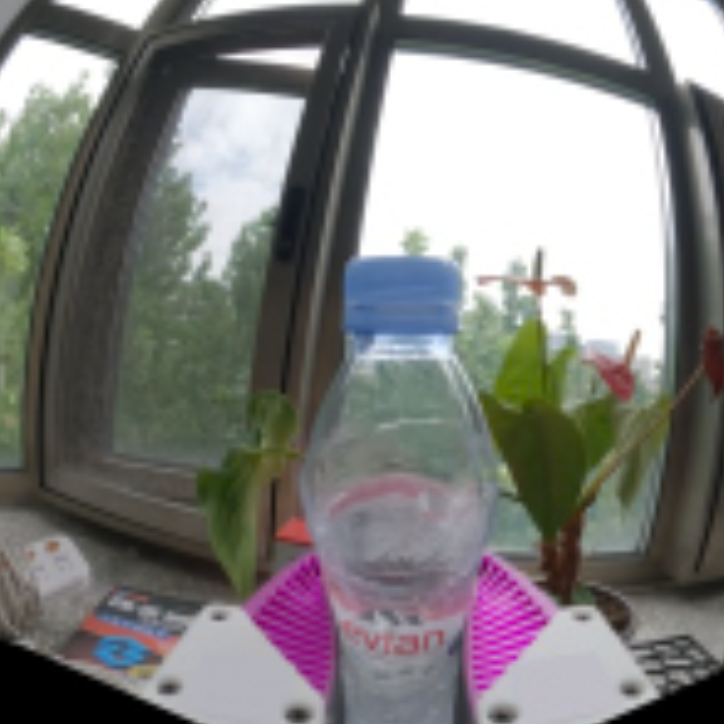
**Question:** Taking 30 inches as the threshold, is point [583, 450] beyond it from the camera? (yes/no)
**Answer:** No

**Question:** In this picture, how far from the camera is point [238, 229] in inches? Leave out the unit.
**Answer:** 29.5

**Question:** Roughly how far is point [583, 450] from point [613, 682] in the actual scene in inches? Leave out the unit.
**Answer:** 10.1

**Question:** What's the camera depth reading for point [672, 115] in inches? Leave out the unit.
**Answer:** 26.6

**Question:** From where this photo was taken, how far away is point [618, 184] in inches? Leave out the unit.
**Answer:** 27.8

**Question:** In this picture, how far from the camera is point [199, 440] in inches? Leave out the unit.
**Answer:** 29.2

